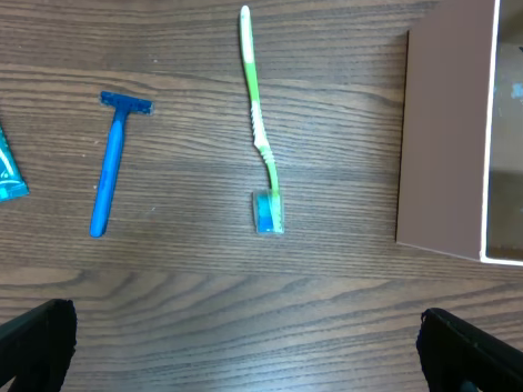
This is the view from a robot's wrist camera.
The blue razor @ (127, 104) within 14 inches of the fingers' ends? yes
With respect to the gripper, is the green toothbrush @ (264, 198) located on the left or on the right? right
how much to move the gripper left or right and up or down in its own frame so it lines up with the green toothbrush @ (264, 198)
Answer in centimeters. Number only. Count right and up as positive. (2, -6)
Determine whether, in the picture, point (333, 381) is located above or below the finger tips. below
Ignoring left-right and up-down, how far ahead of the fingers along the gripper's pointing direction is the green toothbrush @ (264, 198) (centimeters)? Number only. 19
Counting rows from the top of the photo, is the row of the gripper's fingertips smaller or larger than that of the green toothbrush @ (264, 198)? larger
